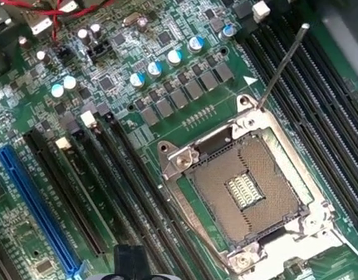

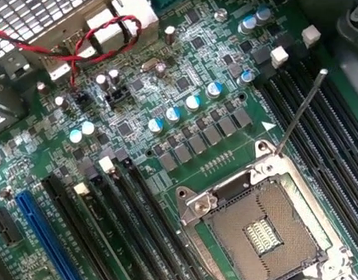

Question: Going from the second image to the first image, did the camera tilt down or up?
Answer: down

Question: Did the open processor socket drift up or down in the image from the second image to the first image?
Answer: up

